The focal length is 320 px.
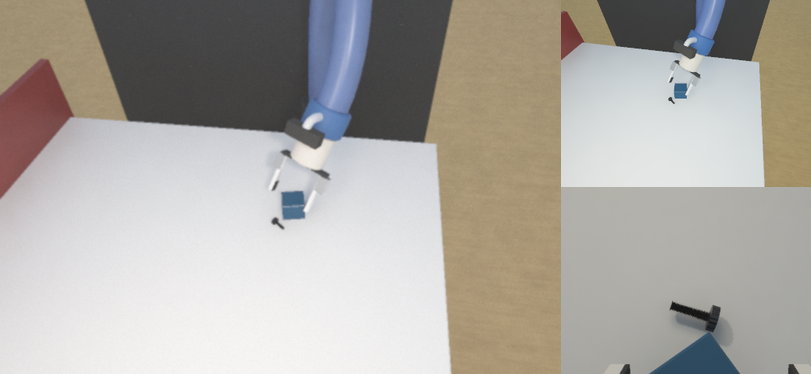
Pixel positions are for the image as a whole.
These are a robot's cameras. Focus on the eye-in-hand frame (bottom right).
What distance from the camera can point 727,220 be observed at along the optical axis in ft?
0.674

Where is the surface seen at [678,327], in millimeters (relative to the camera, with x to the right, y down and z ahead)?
(-4, 26, 175)

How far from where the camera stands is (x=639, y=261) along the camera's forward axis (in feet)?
0.615

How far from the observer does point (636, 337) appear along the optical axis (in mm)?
171

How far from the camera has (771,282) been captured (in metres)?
0.193

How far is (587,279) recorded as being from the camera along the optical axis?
0.590 feet

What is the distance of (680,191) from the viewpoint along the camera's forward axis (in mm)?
209

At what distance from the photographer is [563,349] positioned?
164 mm

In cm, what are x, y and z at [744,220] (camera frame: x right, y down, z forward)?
(3.8, -3.9, 20.7)

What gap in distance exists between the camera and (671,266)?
189 millimetres

